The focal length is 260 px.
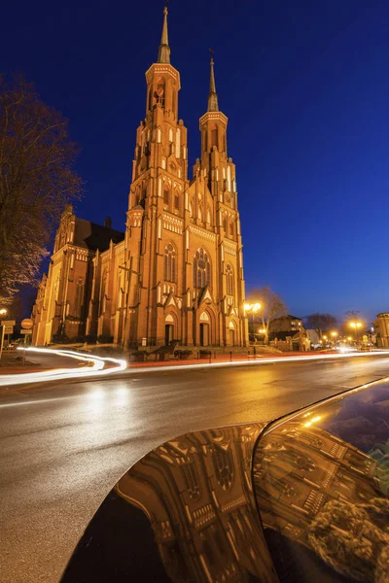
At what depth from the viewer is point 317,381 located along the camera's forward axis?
9.23 metres

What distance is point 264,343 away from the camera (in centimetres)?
4203

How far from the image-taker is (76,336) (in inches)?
1494

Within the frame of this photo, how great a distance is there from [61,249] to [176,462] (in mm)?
46568

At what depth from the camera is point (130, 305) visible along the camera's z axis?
2806 centimetres

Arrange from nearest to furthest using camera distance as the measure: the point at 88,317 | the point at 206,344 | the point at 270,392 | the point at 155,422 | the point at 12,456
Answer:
the point at 12,456, the point at 155,422, the point at 270,392, the point at 206,344, the point at 88,317

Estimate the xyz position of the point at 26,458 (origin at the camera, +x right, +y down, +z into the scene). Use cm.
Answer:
(-200, 199, 310)

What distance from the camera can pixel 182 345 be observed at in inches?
1117

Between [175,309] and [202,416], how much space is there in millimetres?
25012

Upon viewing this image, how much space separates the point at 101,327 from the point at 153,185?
18952 mm

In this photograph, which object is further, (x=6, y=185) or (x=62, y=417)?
(x=6, y=185)

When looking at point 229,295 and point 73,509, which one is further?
point 229,295

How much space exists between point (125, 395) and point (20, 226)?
1192cm

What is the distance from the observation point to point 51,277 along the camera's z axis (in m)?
44.1

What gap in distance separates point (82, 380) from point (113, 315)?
24882 mm

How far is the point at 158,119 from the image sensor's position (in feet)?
109

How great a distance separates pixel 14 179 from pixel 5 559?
1594 cm

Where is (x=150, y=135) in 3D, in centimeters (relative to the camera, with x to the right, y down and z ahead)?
(-586, -2066, 3438)

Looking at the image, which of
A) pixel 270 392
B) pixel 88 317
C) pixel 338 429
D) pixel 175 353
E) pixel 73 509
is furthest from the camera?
pixel 88 317

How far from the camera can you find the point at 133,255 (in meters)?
29.2

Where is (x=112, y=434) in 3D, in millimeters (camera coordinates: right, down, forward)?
(-1234, 2154, 3900)

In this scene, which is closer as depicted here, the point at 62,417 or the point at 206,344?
the point at 62,417

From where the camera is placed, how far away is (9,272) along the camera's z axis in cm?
1511
